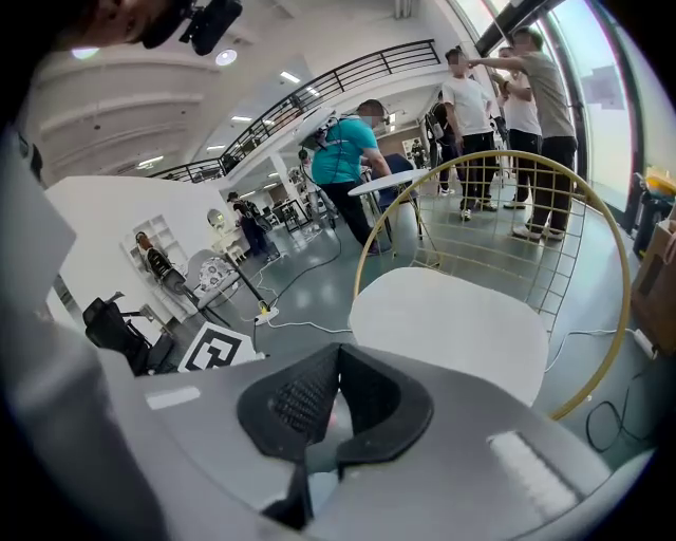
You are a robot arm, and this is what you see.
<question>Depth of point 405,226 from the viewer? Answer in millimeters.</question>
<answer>Around 1758 millimeters</answer>
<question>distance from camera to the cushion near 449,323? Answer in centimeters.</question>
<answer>Around 26.8 centimeters</answer>
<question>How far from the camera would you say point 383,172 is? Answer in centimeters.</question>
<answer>Around 104.6 centimeters</answer>
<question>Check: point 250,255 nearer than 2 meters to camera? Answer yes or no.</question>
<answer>No</answer>
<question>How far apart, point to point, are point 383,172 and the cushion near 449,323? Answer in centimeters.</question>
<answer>Around 112.7 centimeters</answer>
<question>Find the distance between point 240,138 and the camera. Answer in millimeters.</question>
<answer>Around 4059 millimeters</answer>
